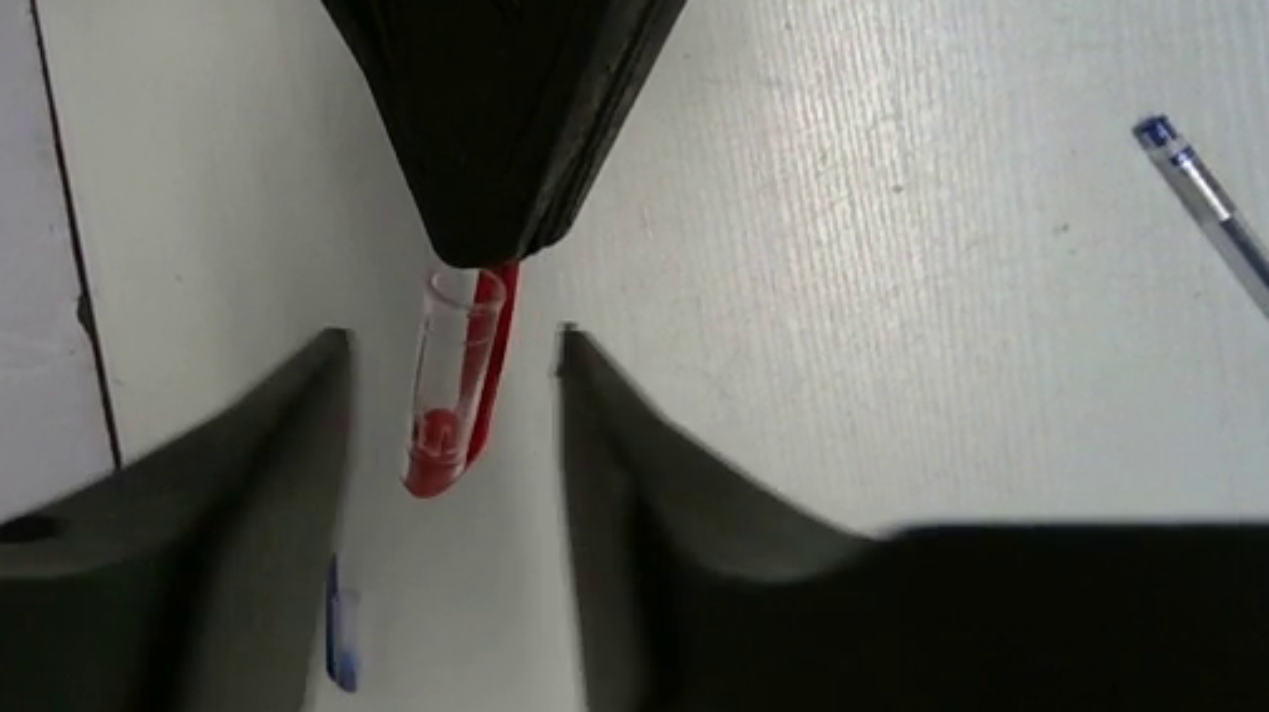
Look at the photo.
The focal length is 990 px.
- The red pen near x=442, y=424 width?
- 1.1 cm
- Estimate how far from the lens the red pen near x=442, y=424 is.
- 13.7 cm
- I'd like to know the distance between the worktop near x=899, y=134 and the thin blue pen near x=1220, y=219.
- 10.3 cm
- How far is the worktop from me, looking through this camera?
- 32.3 cm
